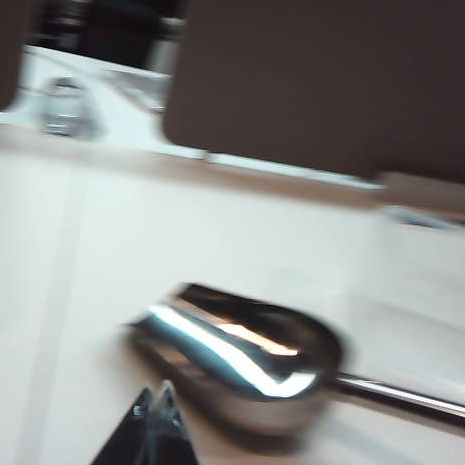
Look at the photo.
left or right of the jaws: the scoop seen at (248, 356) Going by the photo, right.
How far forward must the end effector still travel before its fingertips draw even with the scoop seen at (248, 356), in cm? Around 7 cm to go.
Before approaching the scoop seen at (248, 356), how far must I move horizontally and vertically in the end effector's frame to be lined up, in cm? The gripper should go 5 cm to the right and 4 cm down.
